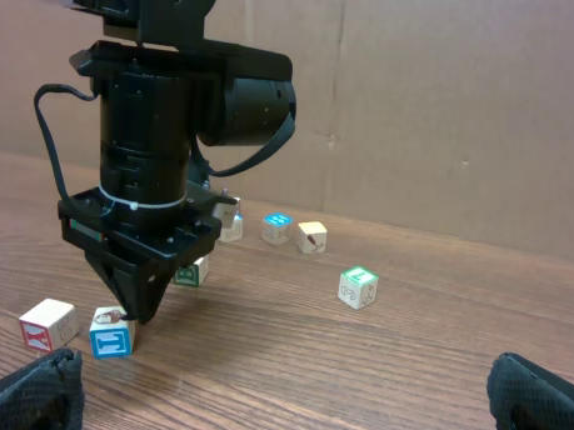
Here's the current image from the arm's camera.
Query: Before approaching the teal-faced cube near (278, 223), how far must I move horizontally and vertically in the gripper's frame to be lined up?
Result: Left 3 centimetres, then down 15 centimetres.
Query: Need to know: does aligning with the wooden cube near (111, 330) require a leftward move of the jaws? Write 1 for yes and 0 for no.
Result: 1
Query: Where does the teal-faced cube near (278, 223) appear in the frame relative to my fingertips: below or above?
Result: Above.
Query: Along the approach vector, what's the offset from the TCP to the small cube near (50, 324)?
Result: Approximately 19 centimetres.
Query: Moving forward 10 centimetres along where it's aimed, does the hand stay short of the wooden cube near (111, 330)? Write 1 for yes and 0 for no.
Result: 1
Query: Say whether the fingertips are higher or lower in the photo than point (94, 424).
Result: Higher.
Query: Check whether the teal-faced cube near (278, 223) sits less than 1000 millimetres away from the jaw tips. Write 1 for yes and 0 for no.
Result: 1
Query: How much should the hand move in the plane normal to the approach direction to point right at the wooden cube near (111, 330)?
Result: Left 15 centimetres, then down 15 centimetres.
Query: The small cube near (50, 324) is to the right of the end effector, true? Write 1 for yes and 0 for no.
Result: 0
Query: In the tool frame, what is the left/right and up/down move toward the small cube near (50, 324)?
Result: Left 20 centimetres, then down 14 centimetres.
